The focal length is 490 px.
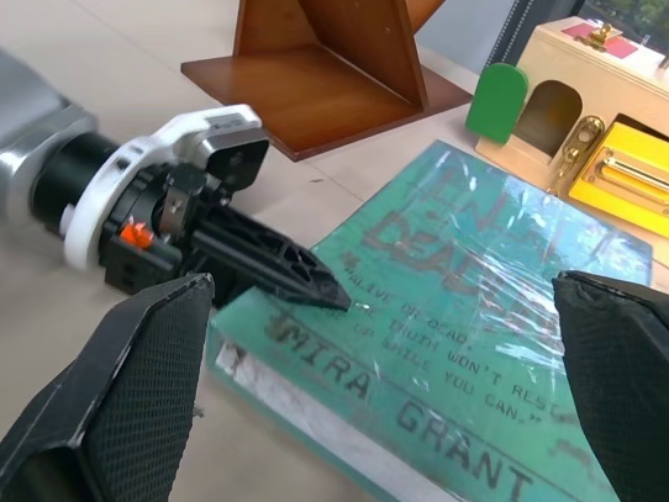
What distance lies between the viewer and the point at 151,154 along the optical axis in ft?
0.686

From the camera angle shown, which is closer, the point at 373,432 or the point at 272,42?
the point at 373,432

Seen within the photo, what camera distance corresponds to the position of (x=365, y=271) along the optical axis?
0.818 feet

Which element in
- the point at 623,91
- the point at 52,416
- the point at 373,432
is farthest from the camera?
the point at 623,91

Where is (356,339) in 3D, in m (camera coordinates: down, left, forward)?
(0.039, -0.010, 0.216)

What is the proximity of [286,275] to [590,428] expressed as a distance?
0.147 meters

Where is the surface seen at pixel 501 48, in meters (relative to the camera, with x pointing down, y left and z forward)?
(-0.297, -0.245, 0.707)

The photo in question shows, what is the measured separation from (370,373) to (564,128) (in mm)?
313

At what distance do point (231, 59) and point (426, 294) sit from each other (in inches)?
12.03

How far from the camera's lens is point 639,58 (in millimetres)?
388

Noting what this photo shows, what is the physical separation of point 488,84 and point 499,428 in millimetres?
303

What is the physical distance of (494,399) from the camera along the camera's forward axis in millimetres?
206

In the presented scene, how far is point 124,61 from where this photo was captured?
40.9 cm

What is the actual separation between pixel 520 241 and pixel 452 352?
0.352 feet

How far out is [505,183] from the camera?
34.8 cm

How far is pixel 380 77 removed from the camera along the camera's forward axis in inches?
18.47

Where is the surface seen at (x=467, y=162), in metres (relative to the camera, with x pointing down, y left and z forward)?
(-0.067, -0.100, 0.367)

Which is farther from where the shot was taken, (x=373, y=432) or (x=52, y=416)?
(x=373, y=432)

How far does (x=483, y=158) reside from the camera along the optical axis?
17.38 inches

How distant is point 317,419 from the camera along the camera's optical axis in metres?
0.194

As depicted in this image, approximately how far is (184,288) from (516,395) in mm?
168

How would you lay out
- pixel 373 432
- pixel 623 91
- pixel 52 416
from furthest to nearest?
pixel 623 91 → pixel 373 432 → pixel 52 416

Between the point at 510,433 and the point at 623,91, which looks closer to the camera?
the point at 510,433
